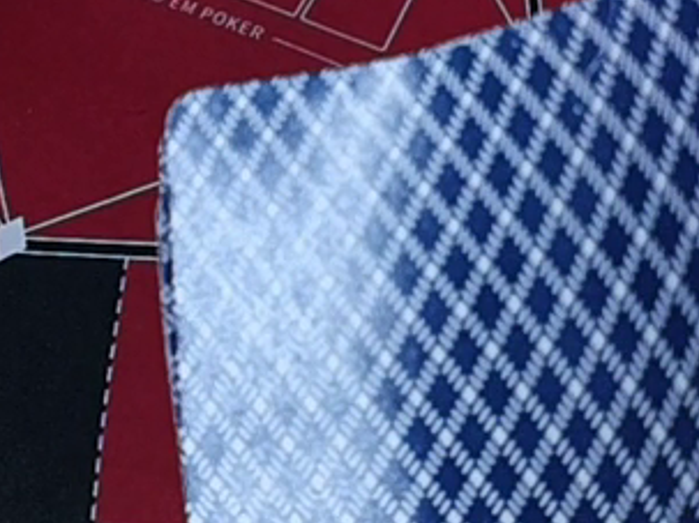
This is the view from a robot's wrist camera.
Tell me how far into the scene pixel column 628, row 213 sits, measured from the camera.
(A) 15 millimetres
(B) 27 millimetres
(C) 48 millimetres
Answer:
(C)
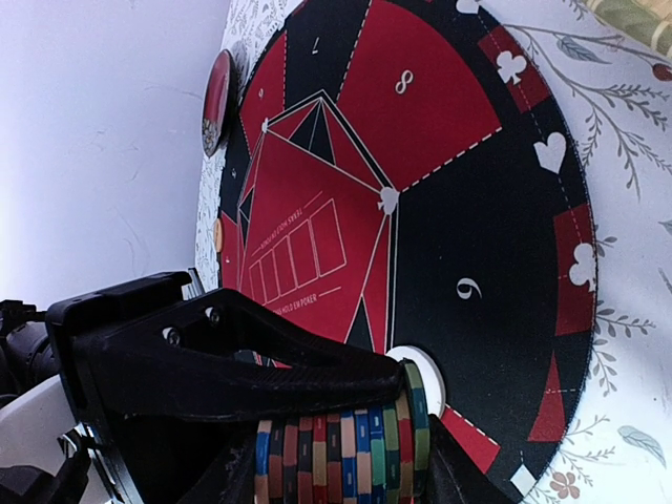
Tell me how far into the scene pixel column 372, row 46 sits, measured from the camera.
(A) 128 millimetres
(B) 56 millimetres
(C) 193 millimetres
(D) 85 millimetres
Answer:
(C)
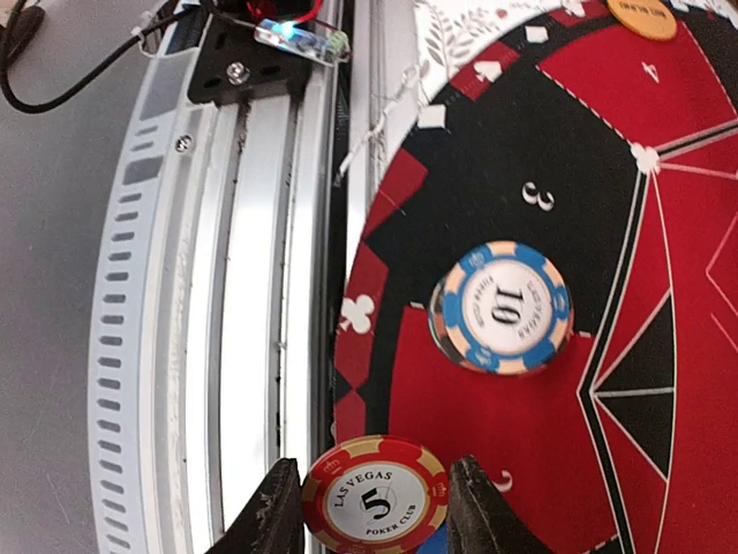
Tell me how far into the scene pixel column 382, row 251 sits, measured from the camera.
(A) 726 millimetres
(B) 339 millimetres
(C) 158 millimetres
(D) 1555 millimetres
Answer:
(C)
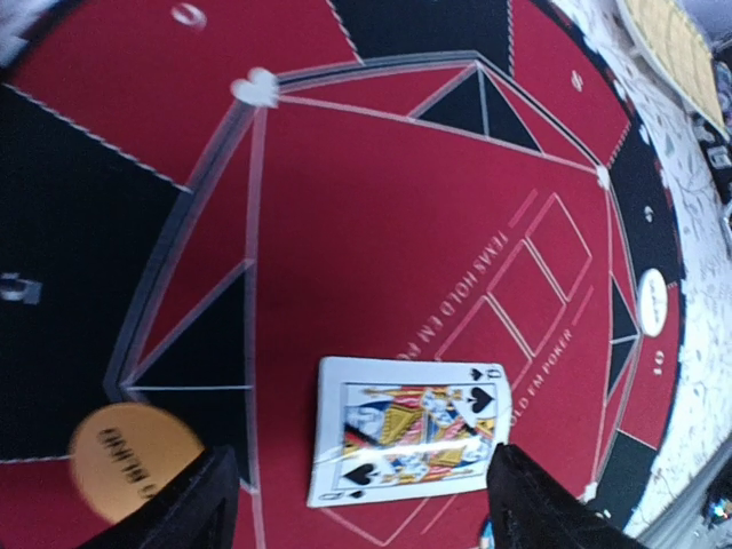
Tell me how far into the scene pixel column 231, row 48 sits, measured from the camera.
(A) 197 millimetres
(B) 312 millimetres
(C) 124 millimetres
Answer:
(C)
